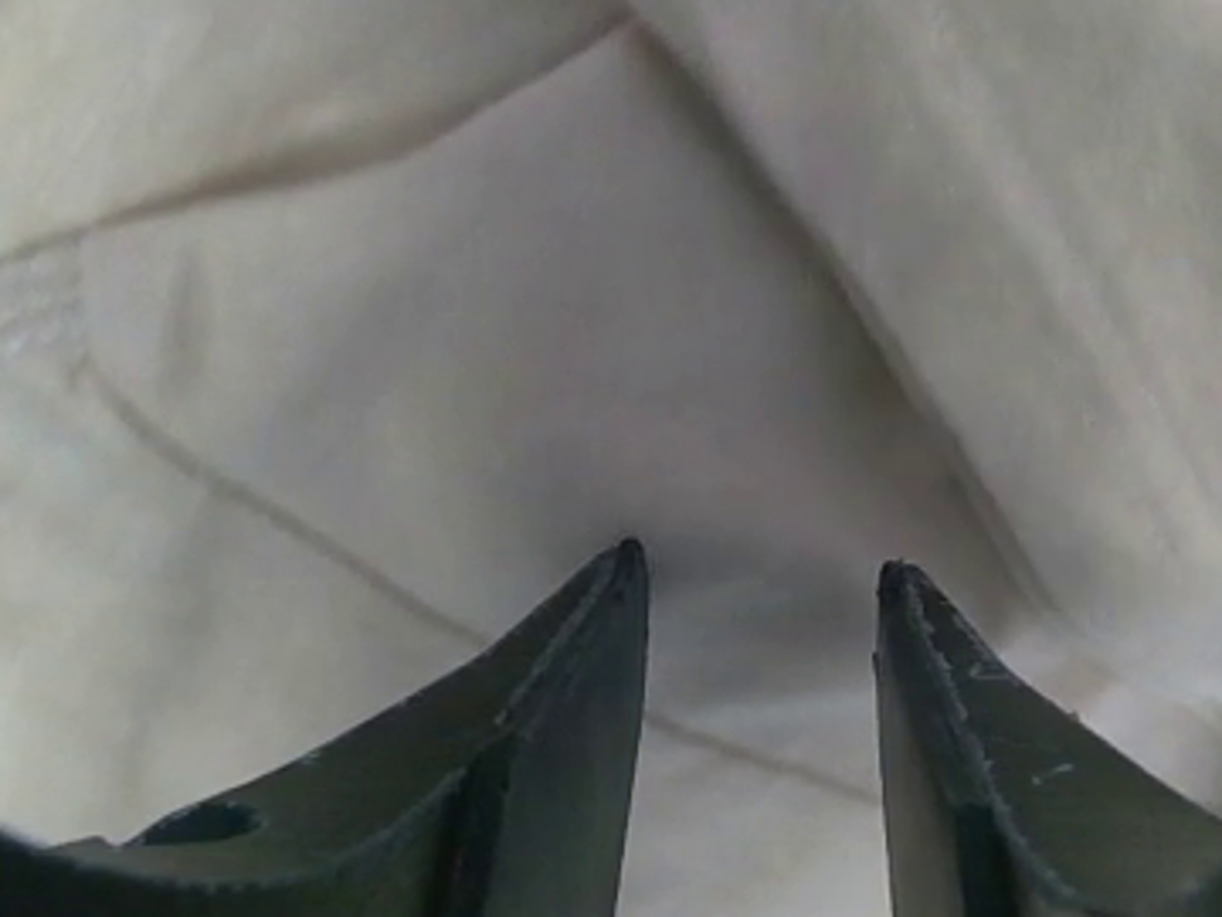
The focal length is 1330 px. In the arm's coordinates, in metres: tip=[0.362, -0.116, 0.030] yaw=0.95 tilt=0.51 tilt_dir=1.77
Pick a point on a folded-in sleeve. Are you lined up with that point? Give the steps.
Folded-in sleeve: at (1091, 253)
Where the gripper would land: (713, 504)
Gap right in the picture: about 0.033 m
Gap up in the picture: about 0.040 m
Picture right, in the arm's axes = (cos(yaw), sin(yaw)) = (cos(0.95), sin(0.95)) = (0.582, 0.813)
Picture up, in the arm's axes = (-sin(yaw), cos(yaw)) = (-0.813, 0.582)
Move = gap right * picture right + gap up * picture up = 0.033 * (0.582, 0.813) + 0.040 * (-0.813, 0.582) = (-0.013, 0.050) m
New position = tip + move = (0.362, -0.116) + (-0.013, 0.050) = (0.349, -0.066) m
Length of the move = sqrt((-0.013)^2 + 0.050^2) = 0.052 m
Lined up (within 0.02 m)? 0.052 >= 0.02, so no
